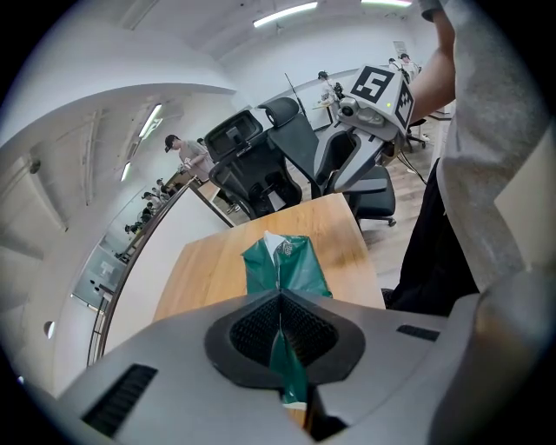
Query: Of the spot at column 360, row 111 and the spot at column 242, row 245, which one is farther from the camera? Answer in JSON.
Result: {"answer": "spot at column 242, row 245"}
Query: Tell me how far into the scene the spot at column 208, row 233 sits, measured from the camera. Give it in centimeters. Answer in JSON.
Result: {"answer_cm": 106.6}
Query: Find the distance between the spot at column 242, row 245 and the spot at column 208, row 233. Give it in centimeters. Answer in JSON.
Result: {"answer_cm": 71.8}
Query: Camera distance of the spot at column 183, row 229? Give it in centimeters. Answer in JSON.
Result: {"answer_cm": 85.1}
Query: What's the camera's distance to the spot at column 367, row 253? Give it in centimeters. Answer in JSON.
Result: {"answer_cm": 27.6}
